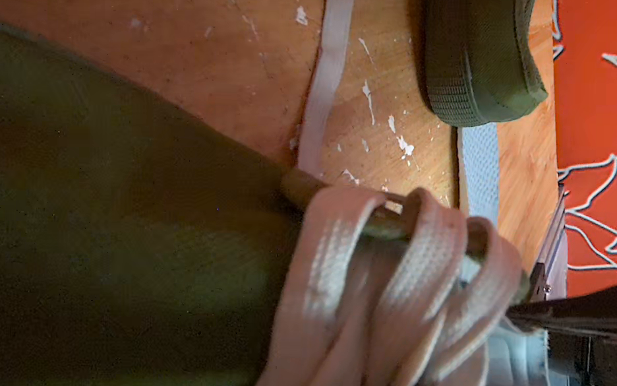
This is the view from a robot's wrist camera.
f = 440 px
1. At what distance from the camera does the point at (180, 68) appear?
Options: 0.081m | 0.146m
0.146m
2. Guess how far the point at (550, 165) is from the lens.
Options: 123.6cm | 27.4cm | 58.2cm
58.2cm
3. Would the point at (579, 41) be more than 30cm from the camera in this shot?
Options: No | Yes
Yes
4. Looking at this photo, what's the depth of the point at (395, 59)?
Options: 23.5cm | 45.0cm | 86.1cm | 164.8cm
23.5cm
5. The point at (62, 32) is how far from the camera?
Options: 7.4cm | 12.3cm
12.3cm
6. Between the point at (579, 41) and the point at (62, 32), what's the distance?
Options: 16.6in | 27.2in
27.2in
